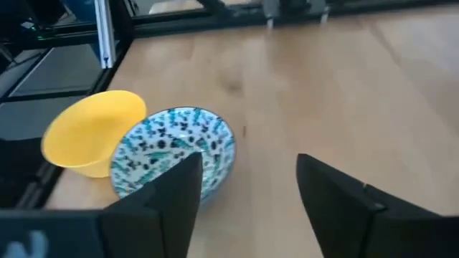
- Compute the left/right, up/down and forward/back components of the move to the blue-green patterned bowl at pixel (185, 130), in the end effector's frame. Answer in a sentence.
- The gripper should go 0.062 m left, 0.040 m down and 0.154 m forward.
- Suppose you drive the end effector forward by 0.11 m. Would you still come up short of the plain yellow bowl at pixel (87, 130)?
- Yes.
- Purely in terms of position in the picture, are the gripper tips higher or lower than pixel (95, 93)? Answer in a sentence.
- The gripper tips are lower in the picture.
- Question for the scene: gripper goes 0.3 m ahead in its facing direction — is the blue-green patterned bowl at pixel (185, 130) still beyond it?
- No.
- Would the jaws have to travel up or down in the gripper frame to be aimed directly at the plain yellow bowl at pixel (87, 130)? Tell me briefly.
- It's down in the gripper's frame.
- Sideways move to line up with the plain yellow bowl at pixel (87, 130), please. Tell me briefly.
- 0.194 m left, approximately.
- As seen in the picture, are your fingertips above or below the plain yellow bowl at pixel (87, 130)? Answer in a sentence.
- In the picture, the fingertips are below the plain yellow bowl at pixel (87, 130).
